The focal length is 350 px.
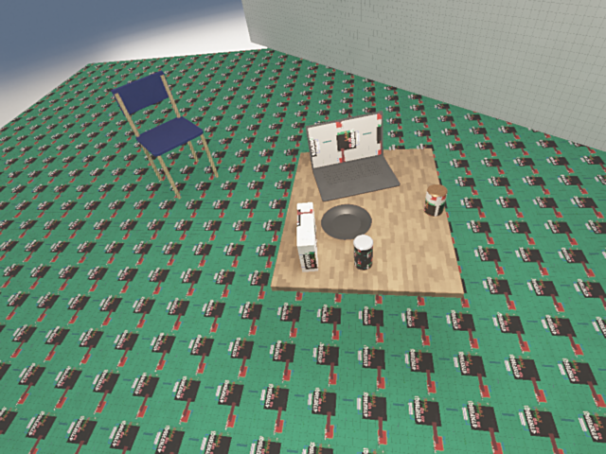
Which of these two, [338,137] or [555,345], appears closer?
[338,137]

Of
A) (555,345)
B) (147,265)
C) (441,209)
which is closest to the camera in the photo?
(441,209)

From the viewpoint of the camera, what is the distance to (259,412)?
5.600 ft

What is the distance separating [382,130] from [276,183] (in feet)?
4.813

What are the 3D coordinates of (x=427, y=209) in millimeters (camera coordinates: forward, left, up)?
(1371, -489, 69)

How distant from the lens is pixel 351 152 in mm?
1652

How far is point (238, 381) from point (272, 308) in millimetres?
449

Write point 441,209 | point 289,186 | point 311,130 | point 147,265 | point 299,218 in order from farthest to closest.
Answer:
point 289,186
point 147,265
point 311,130
point 441,209
point 299,218

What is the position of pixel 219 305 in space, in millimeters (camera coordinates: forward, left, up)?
(2173, 521, -486)

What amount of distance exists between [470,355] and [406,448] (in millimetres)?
565

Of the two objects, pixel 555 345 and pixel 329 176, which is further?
pixel 555 345

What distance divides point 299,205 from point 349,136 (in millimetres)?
505

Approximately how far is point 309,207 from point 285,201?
150.1 centimetres

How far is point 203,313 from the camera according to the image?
214.4 centimetres

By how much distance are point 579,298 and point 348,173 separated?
1.484 m

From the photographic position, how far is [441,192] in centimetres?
131.3

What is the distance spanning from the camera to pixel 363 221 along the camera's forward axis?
4.588 ft

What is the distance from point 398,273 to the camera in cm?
121.4

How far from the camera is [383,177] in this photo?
157.0 centimetres

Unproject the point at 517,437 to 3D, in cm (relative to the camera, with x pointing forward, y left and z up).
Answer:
(151.0, -92.7, -91.1)

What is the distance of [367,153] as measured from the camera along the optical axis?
166.8 cm

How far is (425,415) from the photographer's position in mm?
1611
